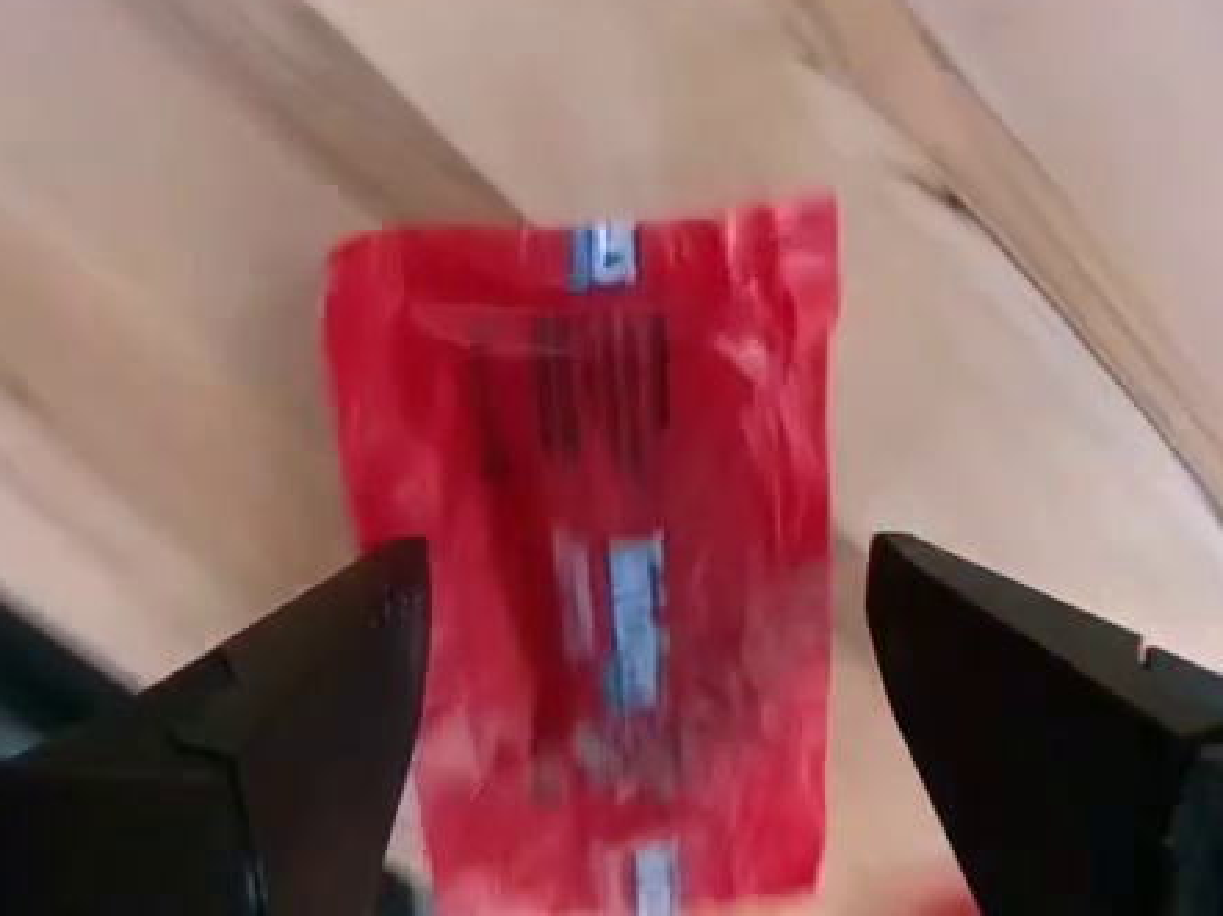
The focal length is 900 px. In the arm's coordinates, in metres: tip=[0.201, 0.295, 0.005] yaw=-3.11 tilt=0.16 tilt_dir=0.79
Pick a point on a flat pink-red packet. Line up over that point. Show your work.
Flat pink-red packet: at (587, 529)
Going straight down, the gripper lands at: (665, 562)
Error right in the image ≈ -0.010 m
Error up in the image ≈ 0.004 m
Image right, in the arm's axes = (cos(yaw), sin(yaw)) = (cos(-3.11), sin(-3.11)) = (-1.000, -0.032)
Image up, in the arm's axes = (-sin(yaw), cos(yaw)) = (0.032, -1.000)
Move = error right · image right + error up · image up = -0.010 · (-1.000, -0.032) + 0.004 · (0.032, -1.000) = (0.010, -0.004) m
New position = tip + move = (0.201, 0.295) + (0.010, -0.004) = (0.211, 0.291) m
Distance to move = √(0.010² + (-0.004)²) = 0.011 m
Already lined up (within 0.02 m)? 0.011 < 0.02, so yes
